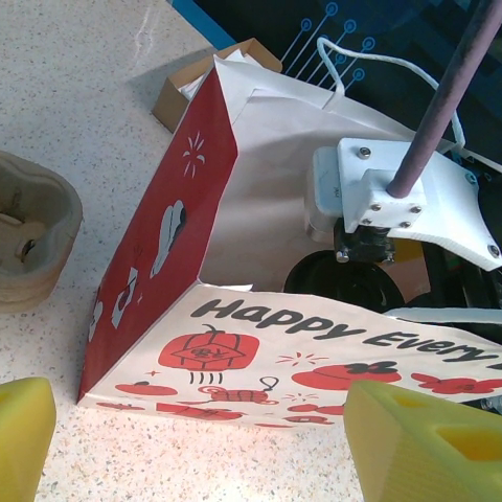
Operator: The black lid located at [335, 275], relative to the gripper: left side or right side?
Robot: right
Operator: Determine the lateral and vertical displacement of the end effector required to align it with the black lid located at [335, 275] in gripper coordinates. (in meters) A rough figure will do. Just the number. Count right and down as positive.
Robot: (0.09, 0.07)
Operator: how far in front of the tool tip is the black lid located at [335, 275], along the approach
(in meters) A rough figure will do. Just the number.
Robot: 0.17
